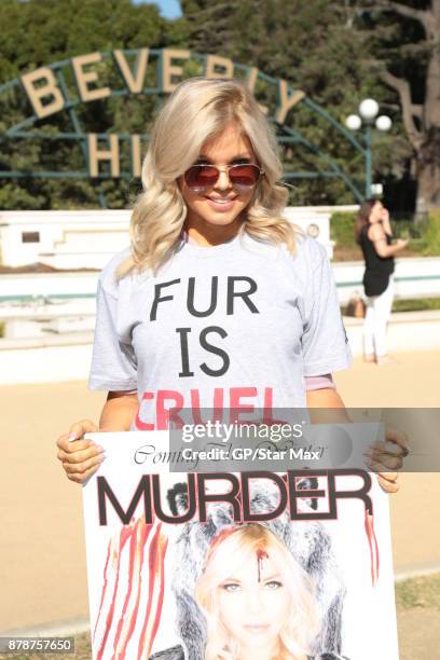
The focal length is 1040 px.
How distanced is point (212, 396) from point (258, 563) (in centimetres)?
38

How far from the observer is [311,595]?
224cm

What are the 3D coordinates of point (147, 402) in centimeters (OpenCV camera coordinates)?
(-17, 17, 243)

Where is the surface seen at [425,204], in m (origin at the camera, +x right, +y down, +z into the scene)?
(8.19, -5.01, 41.28)

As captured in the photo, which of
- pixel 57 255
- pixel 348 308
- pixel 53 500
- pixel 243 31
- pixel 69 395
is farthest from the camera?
pixel 243 31

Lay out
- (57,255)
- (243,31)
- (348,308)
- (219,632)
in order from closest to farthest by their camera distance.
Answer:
1. (219,632)
2. (348,308)
3. (57,255)
4. (243,31)

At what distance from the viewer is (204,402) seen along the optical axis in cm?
236

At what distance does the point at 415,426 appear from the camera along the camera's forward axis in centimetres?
786

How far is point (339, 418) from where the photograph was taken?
8.02 feet

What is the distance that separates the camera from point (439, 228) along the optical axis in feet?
103

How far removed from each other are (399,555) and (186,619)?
286 cm

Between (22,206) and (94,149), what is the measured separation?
27.2ft

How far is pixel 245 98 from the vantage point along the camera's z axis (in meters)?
2.40

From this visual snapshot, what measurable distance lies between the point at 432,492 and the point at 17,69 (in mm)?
38114

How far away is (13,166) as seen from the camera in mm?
31062

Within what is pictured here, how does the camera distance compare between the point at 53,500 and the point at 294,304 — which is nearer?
the point at 294,304

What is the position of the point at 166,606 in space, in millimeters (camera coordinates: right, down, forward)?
(-117, 605, 2264)

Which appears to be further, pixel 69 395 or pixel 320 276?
pixel 69 395

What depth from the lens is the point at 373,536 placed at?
2252 mm

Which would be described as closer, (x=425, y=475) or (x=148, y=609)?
(x=148, y=609)

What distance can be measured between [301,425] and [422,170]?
4045 centimetres

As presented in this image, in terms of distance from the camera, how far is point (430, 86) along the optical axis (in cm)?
4141

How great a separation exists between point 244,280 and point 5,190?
32.0 metres
